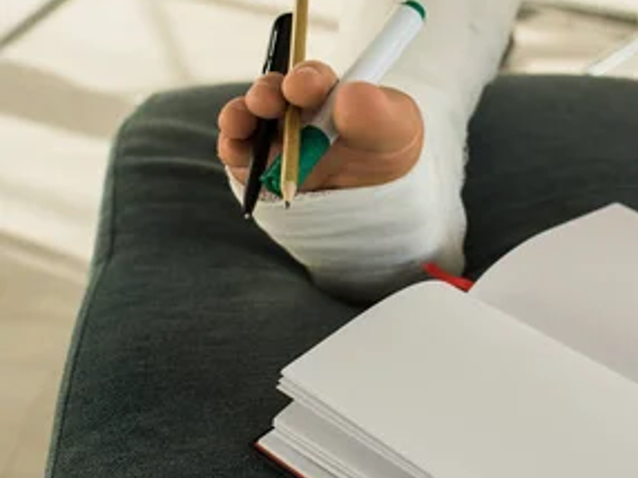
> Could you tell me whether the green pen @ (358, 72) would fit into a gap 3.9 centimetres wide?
Yes.
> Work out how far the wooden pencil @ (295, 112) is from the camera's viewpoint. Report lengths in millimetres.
1053 millimetres.
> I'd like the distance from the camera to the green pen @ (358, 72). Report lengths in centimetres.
108.0 centimetres.
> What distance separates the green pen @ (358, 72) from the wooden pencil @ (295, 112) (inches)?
1.7 inches.
